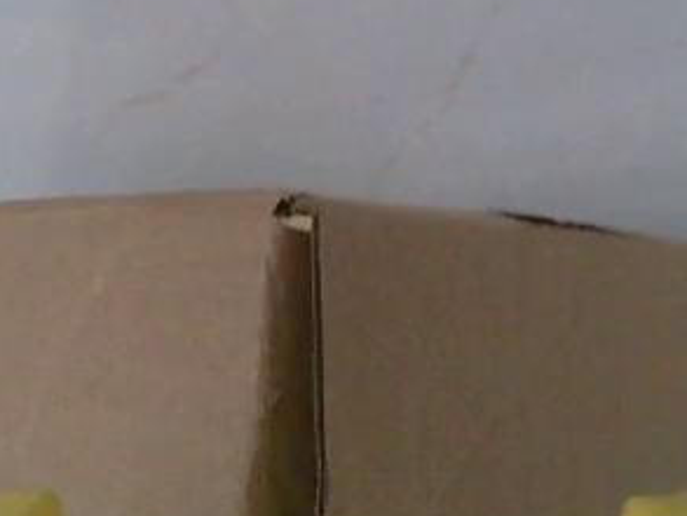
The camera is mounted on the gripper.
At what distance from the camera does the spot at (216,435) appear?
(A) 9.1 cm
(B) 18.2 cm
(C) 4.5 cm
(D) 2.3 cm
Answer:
(A) 9.1 cm
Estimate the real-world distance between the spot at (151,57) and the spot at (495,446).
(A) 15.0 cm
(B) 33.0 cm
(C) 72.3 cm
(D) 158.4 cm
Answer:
(B) 33.0 cm
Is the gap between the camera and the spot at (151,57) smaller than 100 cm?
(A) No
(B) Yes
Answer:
(B) Yes
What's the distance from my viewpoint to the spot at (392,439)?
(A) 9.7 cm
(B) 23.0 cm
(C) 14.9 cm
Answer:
(A) 9.7 cm
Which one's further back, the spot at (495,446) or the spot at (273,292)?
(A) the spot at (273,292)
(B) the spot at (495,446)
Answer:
(B) the spot at (495,446)
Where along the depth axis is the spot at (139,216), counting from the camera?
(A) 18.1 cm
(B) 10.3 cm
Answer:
(B) 10.3 cm
